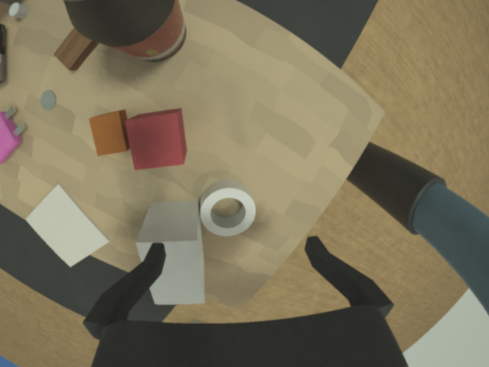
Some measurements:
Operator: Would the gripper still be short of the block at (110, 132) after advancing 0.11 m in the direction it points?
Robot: no
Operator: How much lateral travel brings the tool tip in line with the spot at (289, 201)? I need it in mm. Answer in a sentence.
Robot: The TCP must translate sideways to align with the spot at (289, 201), by 62 mm right.
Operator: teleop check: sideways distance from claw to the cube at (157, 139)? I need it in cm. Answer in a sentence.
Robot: Centering the tool tip on the cube at (157, 139) calls for a sideways translation of 5.5 cm left.
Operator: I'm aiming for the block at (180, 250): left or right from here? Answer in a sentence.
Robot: Measured against the claw, the block at (180, 250) lies left.
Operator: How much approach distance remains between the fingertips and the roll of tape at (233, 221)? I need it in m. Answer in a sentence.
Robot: The approach-axis offset between the TCP and the roll of tape at (233, 221) is 0.074 m.
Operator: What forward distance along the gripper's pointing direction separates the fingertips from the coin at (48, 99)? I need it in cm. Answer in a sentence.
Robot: Moving straight along its axis, the tool tip reaches the level of the coin at (48, 99) after 7.7 cm.
